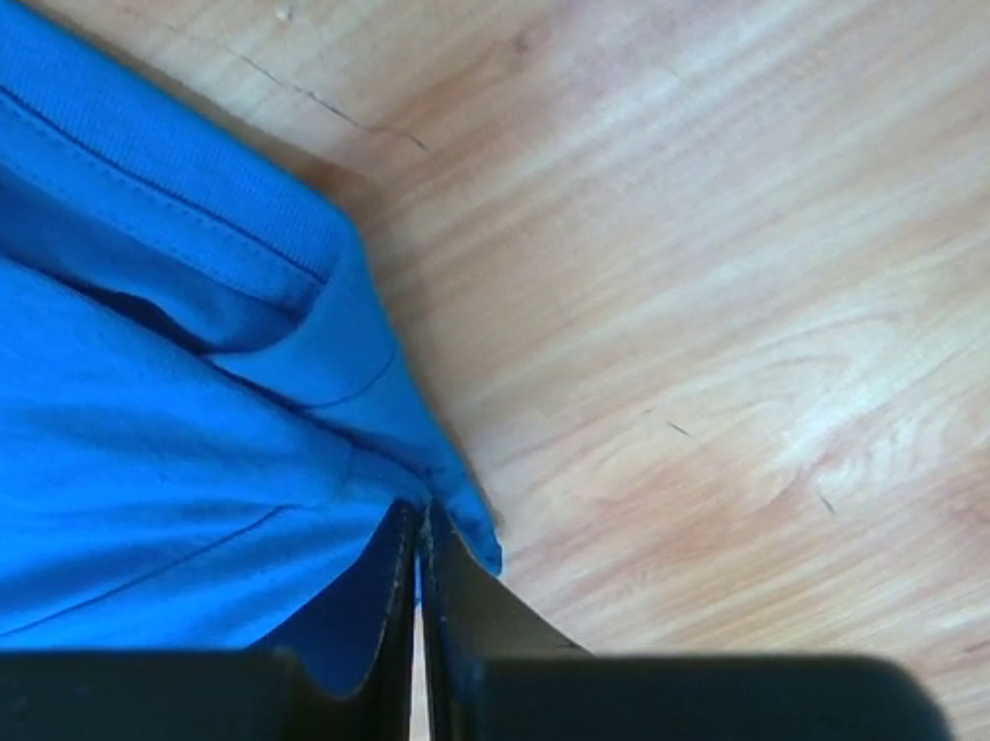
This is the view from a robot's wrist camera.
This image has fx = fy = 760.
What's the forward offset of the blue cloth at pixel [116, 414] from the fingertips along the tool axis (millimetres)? 12 mm.
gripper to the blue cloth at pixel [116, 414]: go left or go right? Left.
